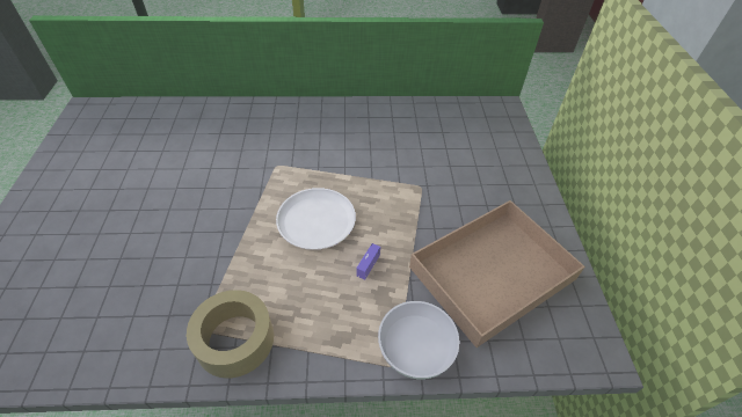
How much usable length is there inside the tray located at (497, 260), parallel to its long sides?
Around 0.22 m
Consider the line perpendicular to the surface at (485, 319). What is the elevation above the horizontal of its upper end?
Around 90°
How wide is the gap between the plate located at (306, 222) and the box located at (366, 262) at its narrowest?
Around 0.05 m
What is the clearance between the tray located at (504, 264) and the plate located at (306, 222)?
Around 0.12 m
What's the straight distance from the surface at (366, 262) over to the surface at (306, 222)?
Around 0.15 m
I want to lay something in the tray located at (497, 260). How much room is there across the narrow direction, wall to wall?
Around 0.16 m
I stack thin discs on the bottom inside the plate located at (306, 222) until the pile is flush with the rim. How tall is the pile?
Around 0.01 m
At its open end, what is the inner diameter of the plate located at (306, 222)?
Around 0.14 m
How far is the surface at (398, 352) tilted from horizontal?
Around 0°
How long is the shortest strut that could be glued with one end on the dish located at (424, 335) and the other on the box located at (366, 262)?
Around 0.08 m
